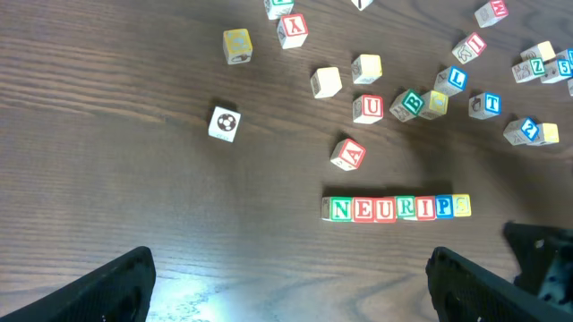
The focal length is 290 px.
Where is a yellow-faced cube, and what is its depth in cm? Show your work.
Position in the image: (461, 206)
Endpoints: (461, 194), (462, 217)
Size in the image = √((462 − 461)² + (217 − 194)²) = 23 px
Physical size ≈ 3.1 cm
Depth = focal length × physical size / size in the image = 290 × 3.1 / 23 = 39.1 cm
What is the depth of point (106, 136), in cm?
33.3
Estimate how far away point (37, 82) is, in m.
0.324
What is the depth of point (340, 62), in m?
0.423
